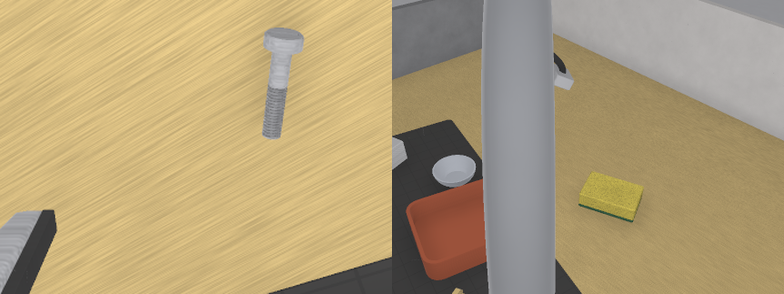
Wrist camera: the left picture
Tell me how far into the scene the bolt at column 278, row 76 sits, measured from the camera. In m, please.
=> That's 0.185 m.
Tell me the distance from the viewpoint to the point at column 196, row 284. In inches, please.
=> That's 9.2 in.
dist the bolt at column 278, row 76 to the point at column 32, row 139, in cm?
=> Close to 7.9 cm.
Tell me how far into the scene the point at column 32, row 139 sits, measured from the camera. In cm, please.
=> About 20.9 cm.
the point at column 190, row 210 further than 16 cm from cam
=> Yes.
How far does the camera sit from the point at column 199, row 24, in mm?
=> 187 mm, roughly.
